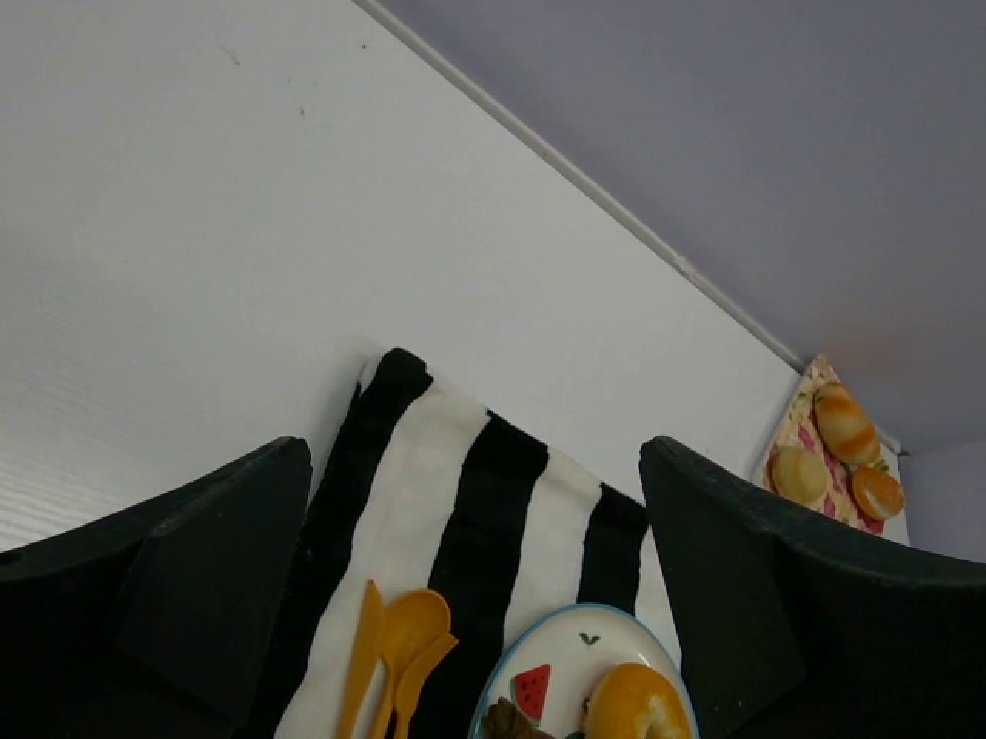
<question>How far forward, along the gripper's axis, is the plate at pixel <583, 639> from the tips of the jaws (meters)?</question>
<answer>about 0.036 m</answer>
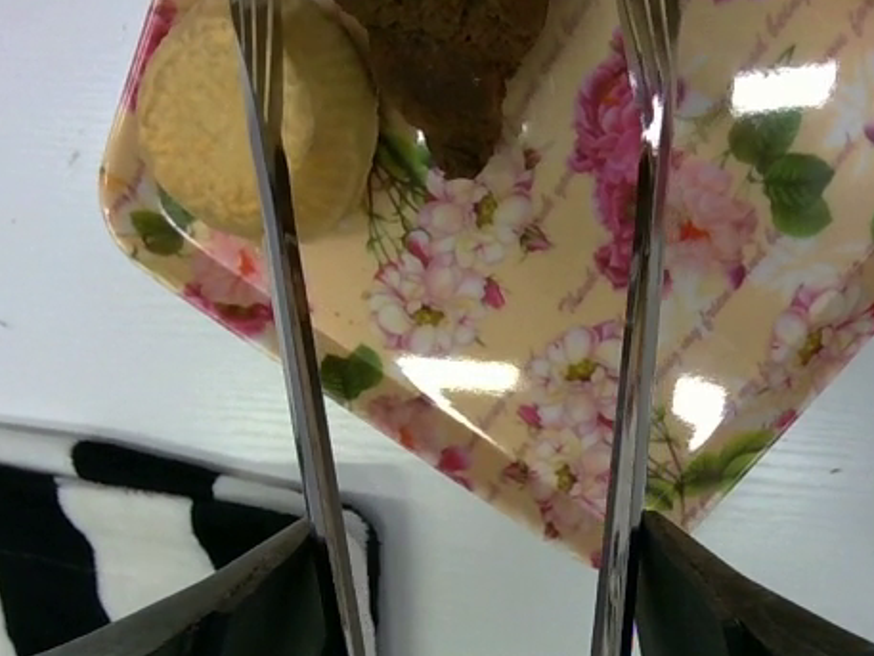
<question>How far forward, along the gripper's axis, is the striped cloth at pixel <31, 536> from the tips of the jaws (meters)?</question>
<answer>about 0.081 m</answer>
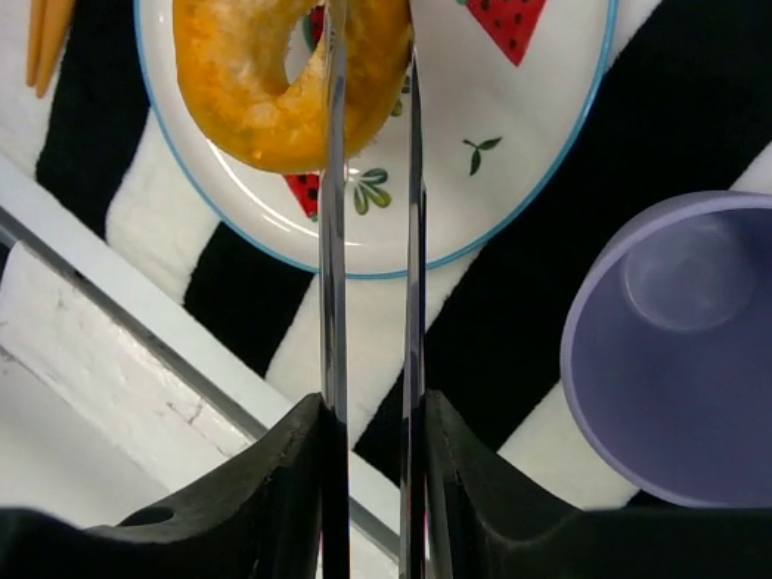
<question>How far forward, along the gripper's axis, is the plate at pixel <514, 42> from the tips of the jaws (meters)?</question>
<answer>about 0.137 m</answer>
